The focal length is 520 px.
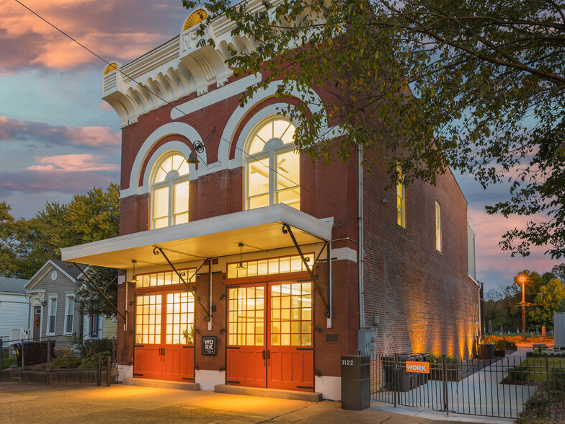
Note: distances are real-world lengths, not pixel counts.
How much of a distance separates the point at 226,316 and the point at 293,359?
264 cm

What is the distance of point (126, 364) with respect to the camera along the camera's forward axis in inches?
690

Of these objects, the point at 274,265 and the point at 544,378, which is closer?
the point at 274,265

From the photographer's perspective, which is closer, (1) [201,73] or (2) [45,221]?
(1) [201,73]

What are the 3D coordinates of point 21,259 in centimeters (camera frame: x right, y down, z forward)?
(-2630, 475, 5232)

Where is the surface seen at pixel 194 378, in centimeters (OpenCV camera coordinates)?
(-257, 488, 1526)

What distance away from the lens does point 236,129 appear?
15.6m

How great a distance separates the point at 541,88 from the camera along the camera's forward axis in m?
10.4

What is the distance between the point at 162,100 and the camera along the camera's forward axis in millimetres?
18256

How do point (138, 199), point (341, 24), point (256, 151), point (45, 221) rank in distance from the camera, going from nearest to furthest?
1. point (341, 24)
2. point (256, 151)
3. point (138, 199)
4. point (45, 221)

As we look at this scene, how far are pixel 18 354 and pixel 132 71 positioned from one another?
38.5 feet

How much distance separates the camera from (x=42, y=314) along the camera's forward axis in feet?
109

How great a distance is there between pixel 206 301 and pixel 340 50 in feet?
26.6

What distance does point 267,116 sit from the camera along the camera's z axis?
14962mm

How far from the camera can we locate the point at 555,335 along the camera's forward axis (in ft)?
117

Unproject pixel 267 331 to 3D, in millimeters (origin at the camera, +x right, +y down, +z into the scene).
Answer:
(-391, 3151, 13719)

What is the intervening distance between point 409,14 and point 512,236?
28.1 ft

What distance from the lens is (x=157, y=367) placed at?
16568mm

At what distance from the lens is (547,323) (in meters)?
60.8

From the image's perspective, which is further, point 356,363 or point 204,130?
point 204,130

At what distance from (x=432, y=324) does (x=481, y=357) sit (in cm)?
937

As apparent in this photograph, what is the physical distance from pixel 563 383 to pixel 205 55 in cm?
1339

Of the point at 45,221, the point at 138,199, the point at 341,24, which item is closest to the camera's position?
the point at 341,24
